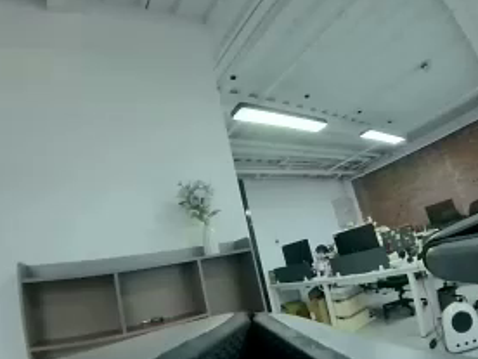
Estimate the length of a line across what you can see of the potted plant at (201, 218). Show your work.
True size ≈ 31.5 cm
Endpoints: (192, 183), (211, 253)
Size in the image = √((211 - 192)² + (253 - 183)²) = 73 px
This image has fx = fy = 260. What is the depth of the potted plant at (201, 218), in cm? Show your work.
Depth = focal length · true size / size in the image = 260 · 31.5 / 73 = 112.2 cm
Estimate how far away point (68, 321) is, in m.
0.78
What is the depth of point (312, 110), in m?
3.44
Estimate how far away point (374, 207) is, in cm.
541.4
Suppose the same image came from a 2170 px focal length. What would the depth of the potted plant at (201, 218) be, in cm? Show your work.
Depth = focal length · true size / size in the image = 2170 · 31.5 / 73 = 936.4 cm
